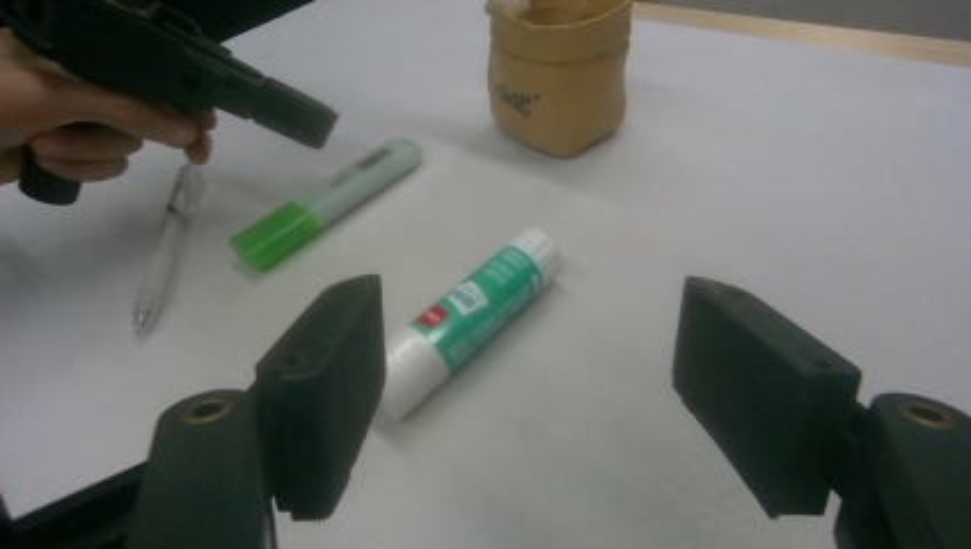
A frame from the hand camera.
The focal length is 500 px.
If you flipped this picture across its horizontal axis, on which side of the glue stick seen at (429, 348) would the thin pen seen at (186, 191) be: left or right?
left
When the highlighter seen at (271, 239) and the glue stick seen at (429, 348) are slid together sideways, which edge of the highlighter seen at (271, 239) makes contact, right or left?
right
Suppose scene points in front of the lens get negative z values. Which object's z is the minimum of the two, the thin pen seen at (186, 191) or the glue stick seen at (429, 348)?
the thin pen
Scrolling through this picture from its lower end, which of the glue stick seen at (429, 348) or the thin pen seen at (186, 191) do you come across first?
the glue stick
